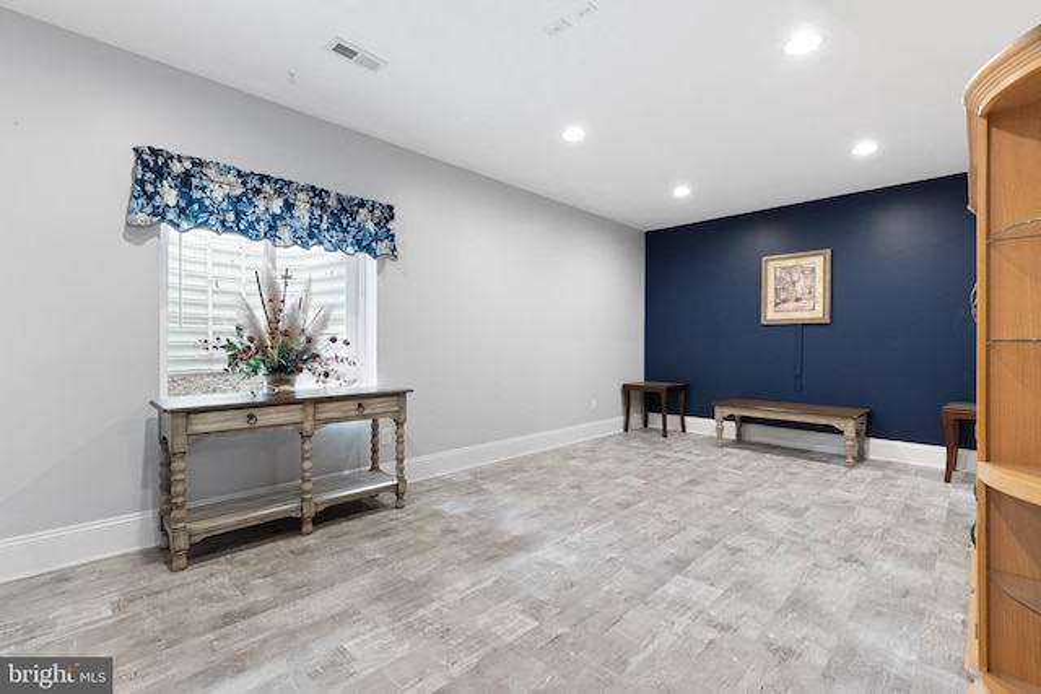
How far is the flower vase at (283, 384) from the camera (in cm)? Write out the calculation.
Edge pixels: (265, 383), (296, 383)
Physical span: about 19.3 cm
Apparent span = 296 - 265 = 31 px
Focal length: about 470 px
Distance = focal length * physical span / apparent span = 470 * 19.3 / 31 = 292.6 cm
